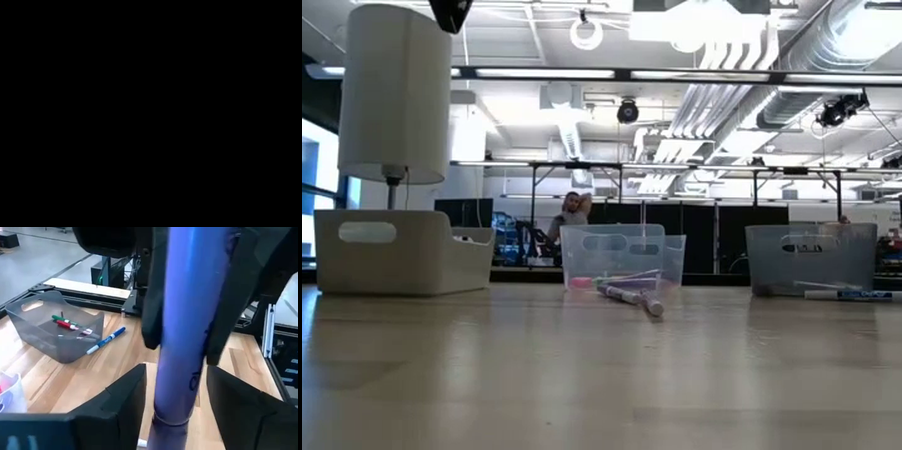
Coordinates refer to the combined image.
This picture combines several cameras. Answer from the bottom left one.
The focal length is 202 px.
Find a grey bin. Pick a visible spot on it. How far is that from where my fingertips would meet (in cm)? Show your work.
Where the fingertips would meet: at (180, 375), depth ≈ 11.0 cm
Grey bin: at (56, 329), depth ≈ 53.2 cm
Forward = object depth - fingertip depth = 53.2 - 11.0 = 42.2 cm
Right of the fingertips ≈ -29.2 cm
Down from the fingertips ≈ -4.8 cm
Straight-line distance = √(forward² + right² + down²) = √(42.2² + (-29.2)² + (-4.8)²) = 51.5 cm
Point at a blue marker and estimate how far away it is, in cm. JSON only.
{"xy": [105, 342], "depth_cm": 51.0}
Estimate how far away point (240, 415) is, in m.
0.072
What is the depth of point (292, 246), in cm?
9.3
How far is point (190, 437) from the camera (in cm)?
34.0
